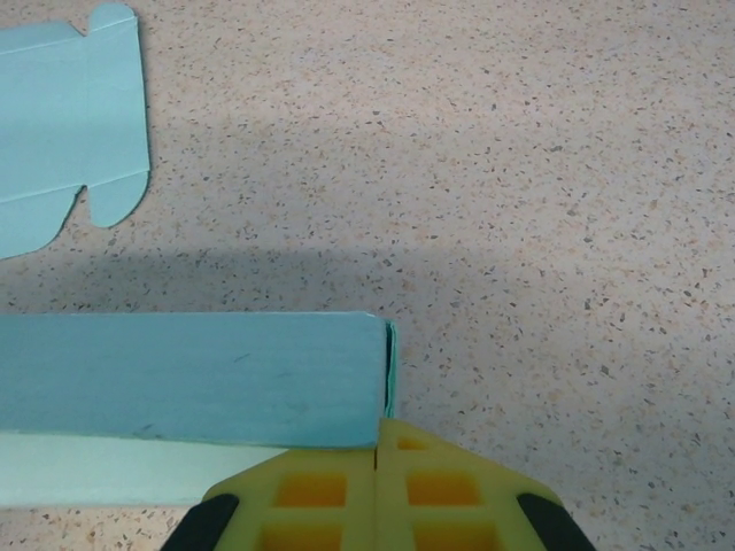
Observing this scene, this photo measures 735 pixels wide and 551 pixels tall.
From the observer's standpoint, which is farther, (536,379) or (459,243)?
(459,243)

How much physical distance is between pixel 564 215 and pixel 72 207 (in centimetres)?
27.8

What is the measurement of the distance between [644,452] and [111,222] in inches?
11.31

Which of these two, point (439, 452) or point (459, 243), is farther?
point (459, 243)

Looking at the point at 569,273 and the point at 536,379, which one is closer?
the point at 536,379

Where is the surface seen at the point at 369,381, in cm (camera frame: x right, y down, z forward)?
(0.0, 2.0, 8.9)

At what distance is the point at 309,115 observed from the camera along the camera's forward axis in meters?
0.281

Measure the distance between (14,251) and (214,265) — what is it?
0.387 ft

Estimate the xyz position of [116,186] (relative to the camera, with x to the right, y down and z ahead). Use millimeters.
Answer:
(-149, -55, 263)

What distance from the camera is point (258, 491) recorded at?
0.065m

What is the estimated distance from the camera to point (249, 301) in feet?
0.743

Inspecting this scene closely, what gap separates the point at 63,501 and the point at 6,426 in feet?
0.075

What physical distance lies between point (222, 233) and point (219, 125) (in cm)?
8.2

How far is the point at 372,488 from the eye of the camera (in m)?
0.065

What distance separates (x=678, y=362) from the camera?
0.198 meters

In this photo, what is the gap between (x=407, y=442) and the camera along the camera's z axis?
82mm

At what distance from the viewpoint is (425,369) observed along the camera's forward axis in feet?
0.672

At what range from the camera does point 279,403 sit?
89 millimetres

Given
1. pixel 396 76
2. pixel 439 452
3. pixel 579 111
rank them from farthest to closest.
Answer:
pixel 396 76
pixel 579 111
pixel 439 452

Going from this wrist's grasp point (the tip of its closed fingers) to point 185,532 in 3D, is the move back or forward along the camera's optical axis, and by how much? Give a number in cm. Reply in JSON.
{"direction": "back", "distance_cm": 3.7}

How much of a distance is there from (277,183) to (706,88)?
26.3 cm

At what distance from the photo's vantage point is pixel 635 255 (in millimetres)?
222

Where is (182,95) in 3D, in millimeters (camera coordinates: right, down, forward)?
(-125, -123, 297)

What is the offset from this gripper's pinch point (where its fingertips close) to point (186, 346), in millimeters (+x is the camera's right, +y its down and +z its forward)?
(-45, -19, 15)

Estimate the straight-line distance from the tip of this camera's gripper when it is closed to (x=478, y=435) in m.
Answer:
0.112

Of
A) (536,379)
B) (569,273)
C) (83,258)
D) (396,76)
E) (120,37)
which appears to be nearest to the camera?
(536,379)

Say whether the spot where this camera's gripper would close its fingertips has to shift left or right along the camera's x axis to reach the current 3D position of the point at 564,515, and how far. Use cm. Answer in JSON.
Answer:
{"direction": "right", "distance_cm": 2.4}
